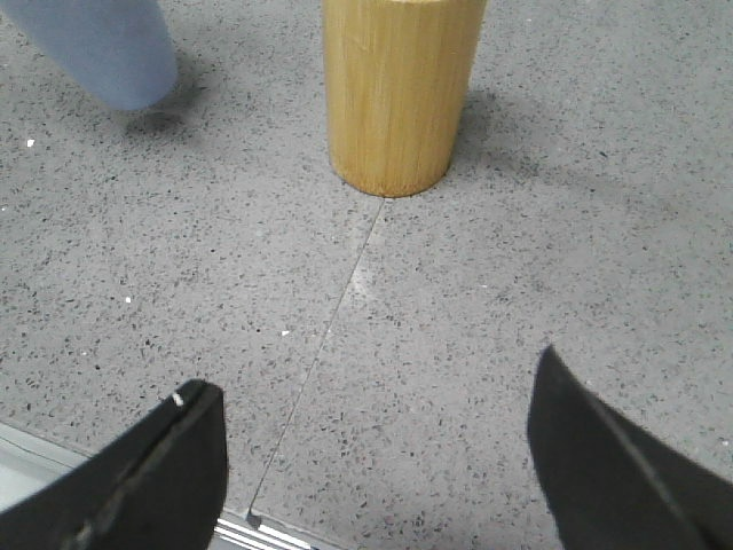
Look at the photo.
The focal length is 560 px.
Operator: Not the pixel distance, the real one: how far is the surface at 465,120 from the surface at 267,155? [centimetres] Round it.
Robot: 14 centimetres
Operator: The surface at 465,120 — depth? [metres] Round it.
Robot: 0.39 metres
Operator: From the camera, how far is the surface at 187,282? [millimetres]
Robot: 314 millimetres
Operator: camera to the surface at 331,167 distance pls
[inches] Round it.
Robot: 14 inches
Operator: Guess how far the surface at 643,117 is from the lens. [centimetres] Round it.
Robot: 39 centimetres
